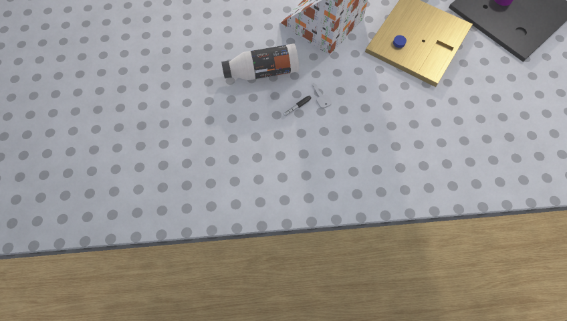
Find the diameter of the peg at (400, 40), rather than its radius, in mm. 23
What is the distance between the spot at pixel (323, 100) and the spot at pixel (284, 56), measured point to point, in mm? 103
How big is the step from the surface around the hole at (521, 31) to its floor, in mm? 4
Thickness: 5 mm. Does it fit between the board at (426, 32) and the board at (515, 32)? yes
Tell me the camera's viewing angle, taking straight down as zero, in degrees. 23
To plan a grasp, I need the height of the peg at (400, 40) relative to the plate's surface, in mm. 8
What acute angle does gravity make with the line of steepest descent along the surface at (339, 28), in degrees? 0
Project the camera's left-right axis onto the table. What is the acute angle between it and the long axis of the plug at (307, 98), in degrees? 38
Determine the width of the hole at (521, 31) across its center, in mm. 21
